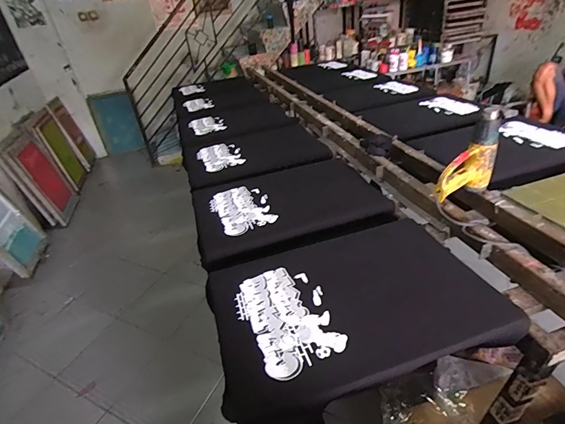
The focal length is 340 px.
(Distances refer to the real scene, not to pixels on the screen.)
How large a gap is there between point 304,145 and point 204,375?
4.187 feet

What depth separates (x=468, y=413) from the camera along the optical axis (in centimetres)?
117.0

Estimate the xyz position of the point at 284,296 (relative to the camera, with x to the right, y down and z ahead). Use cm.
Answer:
(0.5, 20.4, 82.0)

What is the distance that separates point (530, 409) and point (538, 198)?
0.710m

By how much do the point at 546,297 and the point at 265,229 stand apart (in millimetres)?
731

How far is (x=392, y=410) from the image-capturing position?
1211 mm

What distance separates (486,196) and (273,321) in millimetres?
759

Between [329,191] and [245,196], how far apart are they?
1.076 feet

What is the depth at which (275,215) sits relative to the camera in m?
1.127

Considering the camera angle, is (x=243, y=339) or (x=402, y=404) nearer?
(x=243, y=339)

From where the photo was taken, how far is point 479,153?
985mm

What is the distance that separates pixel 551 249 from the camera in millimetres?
857

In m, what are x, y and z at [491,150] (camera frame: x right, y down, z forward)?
(0.606, -0.179, 0.982)

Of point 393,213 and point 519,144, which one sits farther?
point 519,144

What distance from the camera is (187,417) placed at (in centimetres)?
160.2

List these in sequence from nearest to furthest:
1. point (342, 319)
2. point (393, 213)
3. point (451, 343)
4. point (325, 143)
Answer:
point (451, 343)
point (342, 319)
point (393, 213)
point (325, 143)

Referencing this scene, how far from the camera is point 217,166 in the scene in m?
1.575

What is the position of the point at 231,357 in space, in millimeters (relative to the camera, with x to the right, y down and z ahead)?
(-110, 314, 732)

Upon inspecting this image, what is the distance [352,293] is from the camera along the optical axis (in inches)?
30.23

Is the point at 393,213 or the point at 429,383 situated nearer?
the point at 393,213

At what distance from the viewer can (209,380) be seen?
5.555ft

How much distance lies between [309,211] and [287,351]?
513 millimetres

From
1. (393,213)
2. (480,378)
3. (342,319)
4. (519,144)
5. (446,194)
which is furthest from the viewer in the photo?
(519,144)
